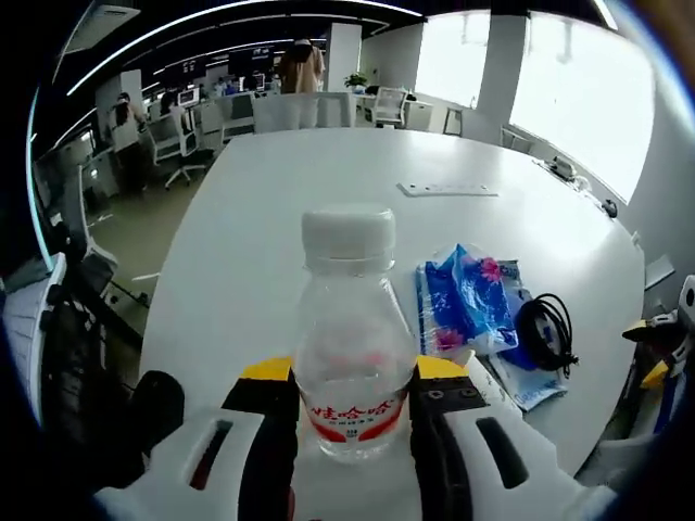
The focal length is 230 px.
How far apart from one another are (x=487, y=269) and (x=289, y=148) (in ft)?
2.008

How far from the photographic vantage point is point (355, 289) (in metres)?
0.073

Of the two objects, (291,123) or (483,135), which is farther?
(483,135)

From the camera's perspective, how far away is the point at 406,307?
24.5 cm

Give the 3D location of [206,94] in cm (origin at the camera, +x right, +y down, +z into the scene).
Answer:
(-208.4, -232.0, 209.7)

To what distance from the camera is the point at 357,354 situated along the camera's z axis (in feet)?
0.245

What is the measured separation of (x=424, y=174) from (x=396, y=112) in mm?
2950

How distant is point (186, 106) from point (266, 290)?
132.40 inches

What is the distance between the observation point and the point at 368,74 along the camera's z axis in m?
4.155

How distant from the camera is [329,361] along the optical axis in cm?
7.5

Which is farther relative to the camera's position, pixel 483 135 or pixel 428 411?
pixel 483 135

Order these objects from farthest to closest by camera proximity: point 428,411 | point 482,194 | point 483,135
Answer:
point 483,135
point 482,194
point 428,411

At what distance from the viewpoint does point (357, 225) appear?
0.210 feet

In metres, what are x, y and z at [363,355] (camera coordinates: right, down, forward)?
(0.003, 0.033, 0.075)

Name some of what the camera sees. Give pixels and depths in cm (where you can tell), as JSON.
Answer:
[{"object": "coiled black cable", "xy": [546, 331]}, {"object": "flat white strip", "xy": [449, 189], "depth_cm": 47.6}, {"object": "white table", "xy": [272, 195], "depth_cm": 39.8}, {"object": "clear plastic bottle", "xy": [348, 337]}]

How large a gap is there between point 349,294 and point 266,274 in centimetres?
21.9

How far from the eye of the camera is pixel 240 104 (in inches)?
69.59

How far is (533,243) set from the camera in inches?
14.28
